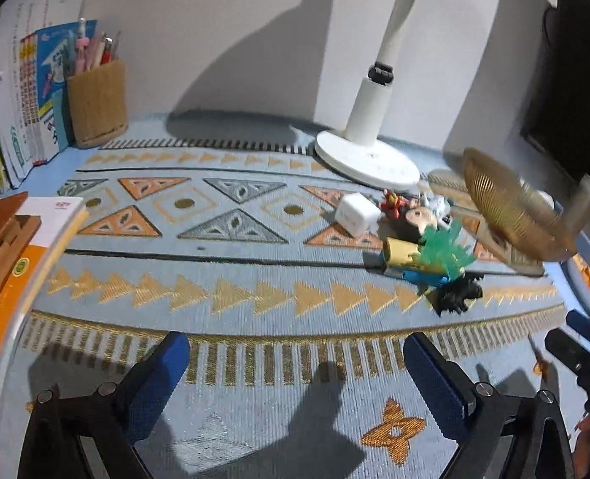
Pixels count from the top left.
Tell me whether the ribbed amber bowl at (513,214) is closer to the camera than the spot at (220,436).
No.

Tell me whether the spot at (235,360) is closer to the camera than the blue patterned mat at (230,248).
Yes.

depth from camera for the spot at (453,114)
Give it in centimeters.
From the viewpoint of this photo, the spot at (453,114) is 39.3 centimeters away.

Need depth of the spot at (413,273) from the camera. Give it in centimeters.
The spot at (413,273) sits 19.0 centimeters from the camera.

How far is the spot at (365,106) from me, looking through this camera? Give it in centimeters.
The range from the camera to the spot at (365,106) is 32.0 centimeters.

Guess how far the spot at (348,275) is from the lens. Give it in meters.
The camera sees the spot at (348,275) at a depth of 0.190 meters.

